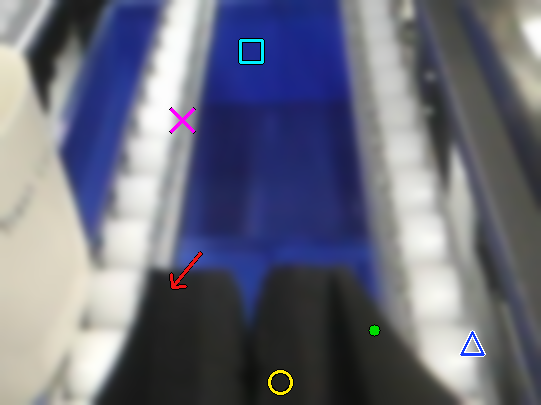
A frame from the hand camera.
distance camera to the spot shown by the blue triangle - 330 mm
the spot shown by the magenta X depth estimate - 474 mm
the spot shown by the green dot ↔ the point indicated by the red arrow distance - 26 mm
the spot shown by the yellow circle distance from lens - 91 mm
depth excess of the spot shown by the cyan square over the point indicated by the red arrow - 937 mm
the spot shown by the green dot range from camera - 97 mm
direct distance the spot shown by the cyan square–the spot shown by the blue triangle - 764 mm
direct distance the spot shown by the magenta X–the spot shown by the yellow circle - 393 mm
